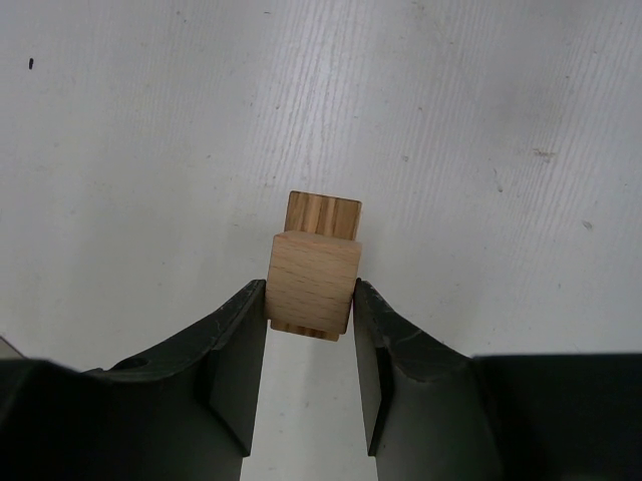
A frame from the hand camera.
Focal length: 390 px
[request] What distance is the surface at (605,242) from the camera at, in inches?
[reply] I'd estimate 9.9 inches.
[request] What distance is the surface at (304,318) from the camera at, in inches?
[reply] I'd estimate 5.3 inches.
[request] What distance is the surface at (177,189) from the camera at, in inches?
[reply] I'd estimate 10.6 inches.
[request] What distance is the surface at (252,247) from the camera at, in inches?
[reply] I'd estimate 10.6 inches.
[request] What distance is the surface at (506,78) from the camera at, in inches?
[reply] I'd estimate 9.6 inches.
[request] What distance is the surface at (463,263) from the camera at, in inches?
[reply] I'd estimate 10.2 inches.
